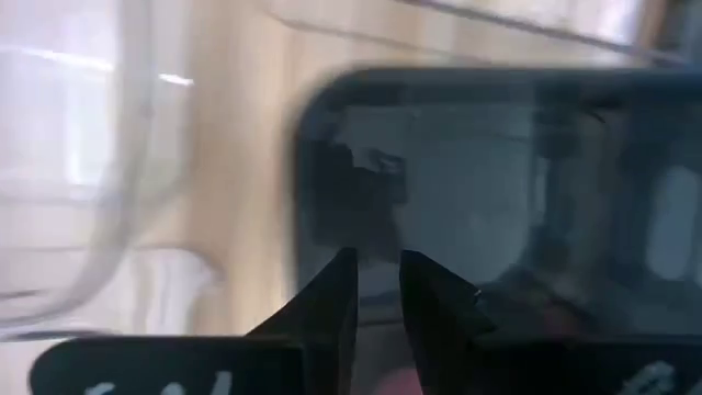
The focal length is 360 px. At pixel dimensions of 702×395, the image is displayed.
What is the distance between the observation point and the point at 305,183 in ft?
0.69

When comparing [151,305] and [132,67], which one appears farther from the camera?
[151,305]

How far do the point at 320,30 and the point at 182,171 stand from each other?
0.357ft

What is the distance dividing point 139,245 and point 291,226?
8.6cm

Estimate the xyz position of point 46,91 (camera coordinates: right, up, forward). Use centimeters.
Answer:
(-15.3, 5.5, 17.9)

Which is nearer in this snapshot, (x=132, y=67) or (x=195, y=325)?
(x=132, y=67)

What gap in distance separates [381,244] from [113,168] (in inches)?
6.22

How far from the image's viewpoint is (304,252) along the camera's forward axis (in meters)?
0.22

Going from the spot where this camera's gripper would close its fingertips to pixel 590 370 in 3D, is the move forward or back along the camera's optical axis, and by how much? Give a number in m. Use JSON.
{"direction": "back", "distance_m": 0.075}

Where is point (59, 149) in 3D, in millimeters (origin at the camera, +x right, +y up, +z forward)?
(-152, 27, 185)

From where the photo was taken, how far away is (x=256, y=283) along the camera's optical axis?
0.22 m

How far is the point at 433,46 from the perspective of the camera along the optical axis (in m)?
0.20

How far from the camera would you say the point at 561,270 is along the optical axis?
251 mm

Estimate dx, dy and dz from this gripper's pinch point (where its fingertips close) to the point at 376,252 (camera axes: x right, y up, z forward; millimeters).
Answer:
(7, -15, 116)

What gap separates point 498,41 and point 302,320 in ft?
0.69

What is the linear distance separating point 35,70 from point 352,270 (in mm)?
198

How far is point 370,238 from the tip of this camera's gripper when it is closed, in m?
0.11

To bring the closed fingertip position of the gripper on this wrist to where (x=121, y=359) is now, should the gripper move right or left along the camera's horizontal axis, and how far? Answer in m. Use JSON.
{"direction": "left", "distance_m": 0.033}

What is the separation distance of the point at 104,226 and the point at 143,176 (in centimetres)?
3.6

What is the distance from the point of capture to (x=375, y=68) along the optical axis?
0.20 metres

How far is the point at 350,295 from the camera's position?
0.265ft

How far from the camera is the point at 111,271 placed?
0.662 feet

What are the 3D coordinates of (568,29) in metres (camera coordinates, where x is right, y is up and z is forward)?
(0.134, 0.105, 0.215)

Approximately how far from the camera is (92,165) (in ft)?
0.62

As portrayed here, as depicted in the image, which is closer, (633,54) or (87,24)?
(87,24)
